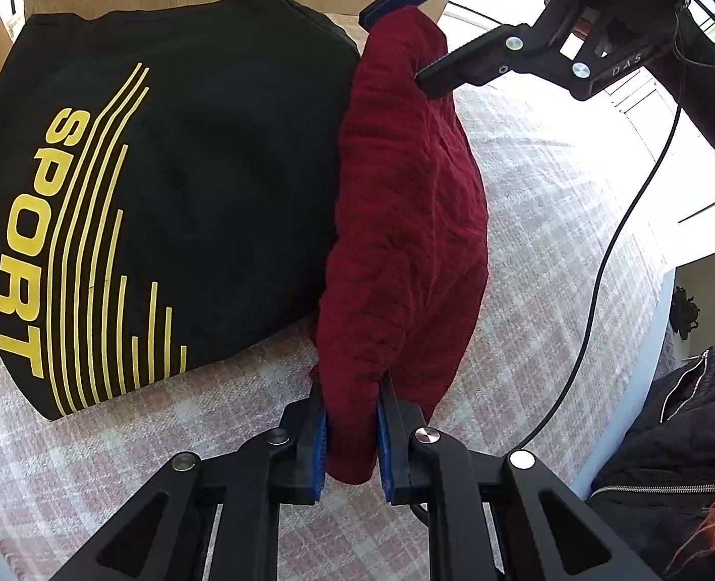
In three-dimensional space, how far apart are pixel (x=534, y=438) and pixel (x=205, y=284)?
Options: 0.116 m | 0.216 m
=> 0.216 m
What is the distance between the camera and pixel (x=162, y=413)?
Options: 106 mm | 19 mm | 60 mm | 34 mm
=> 106 mm
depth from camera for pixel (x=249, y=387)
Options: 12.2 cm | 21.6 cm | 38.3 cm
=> 12.2 cm
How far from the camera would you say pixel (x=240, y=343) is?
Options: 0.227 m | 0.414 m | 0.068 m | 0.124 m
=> 0.124 m
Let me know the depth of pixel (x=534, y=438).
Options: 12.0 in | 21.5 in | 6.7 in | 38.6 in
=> 6.7 in
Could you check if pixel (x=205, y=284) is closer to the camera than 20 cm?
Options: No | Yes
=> Yes
